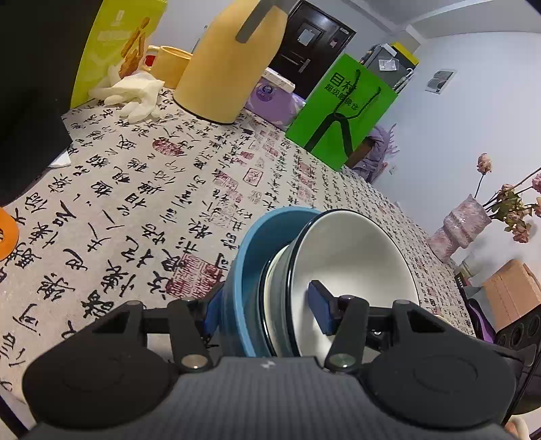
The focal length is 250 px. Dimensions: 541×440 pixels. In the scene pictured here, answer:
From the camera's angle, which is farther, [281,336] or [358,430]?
[281,336]

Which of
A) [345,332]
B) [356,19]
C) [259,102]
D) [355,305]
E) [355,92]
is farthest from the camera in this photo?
[356,19]

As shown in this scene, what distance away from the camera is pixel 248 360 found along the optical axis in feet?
0.200

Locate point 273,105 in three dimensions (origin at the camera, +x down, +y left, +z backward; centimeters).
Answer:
(-31.2, -1.2, -61.0)

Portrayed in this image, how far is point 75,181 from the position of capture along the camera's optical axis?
18.7cm

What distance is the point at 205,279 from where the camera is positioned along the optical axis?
20.9cm

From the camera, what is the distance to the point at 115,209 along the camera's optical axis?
7.81 inches

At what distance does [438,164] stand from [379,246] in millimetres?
1767

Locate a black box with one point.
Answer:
[30, 85]

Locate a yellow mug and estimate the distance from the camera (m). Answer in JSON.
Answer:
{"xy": [169, 64], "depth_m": 0.427}

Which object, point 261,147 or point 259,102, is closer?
point 261,147

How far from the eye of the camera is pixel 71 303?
0.410 feet

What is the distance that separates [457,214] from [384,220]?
34.6cm

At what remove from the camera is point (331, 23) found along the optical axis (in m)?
3.466

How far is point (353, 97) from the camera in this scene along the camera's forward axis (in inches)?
21.61

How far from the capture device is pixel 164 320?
0.093 meters

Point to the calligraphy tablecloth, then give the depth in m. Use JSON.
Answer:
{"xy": [135, 190], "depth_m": 0.228}

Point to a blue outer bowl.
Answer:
(243, 271)

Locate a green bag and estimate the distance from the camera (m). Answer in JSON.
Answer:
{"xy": [342, 108], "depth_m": 0.570}

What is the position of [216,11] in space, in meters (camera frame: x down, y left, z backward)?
(-2.273, 0.555, -1.924)

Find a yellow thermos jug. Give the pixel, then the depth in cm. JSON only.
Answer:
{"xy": [230, 68], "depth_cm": 37.4}

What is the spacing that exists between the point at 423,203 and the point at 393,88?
2.001 metres

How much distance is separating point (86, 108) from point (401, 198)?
190.6 centimetres
